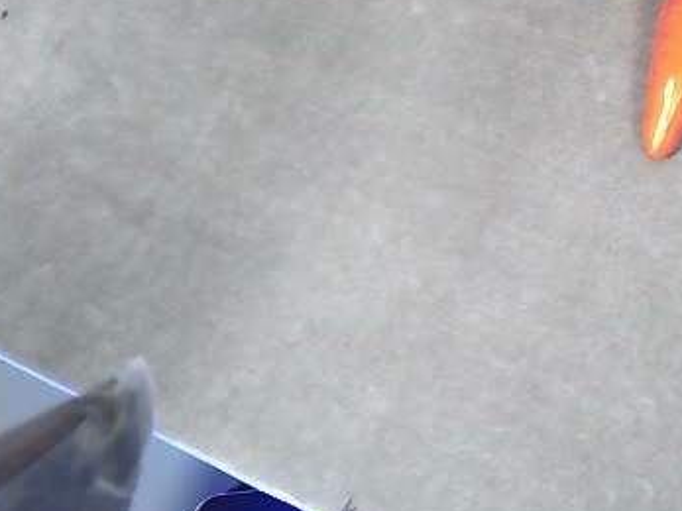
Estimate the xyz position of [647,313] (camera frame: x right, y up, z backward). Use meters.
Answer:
(0.117, -0.023, -0.328)

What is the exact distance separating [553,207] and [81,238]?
21.8 cm

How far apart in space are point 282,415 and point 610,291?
0.142m

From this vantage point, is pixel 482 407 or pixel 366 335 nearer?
pixel 482 407

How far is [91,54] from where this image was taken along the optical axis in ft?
1.495

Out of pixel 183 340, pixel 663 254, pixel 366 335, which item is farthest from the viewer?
pixel 183 340

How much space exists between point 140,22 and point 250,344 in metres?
0.176

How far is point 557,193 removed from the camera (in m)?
0.354

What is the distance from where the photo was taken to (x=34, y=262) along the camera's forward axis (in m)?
0.435

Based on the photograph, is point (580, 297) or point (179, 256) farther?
point (179, 256)

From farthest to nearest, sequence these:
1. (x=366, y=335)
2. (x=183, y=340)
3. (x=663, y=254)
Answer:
(x=183, y=340), (x=366, y=335), (x=663, y=254)

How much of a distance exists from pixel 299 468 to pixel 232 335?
0.212ft

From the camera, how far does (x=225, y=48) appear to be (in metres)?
0.429

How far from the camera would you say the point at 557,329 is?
0.340 m

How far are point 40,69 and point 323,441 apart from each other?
0.242 m

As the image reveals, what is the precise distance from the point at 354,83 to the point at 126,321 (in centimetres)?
14.6

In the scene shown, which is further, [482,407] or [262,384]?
[262,384]

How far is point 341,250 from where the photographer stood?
1.253 feet

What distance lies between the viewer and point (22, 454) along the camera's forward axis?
10.6cm

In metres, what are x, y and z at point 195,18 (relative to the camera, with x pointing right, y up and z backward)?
(-0.070, 0.115, -0.440)

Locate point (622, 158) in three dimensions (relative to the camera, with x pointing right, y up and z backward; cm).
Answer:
(11.4, 3.9, -34.8)

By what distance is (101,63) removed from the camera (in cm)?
45.2

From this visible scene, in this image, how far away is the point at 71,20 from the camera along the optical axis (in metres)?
0.467
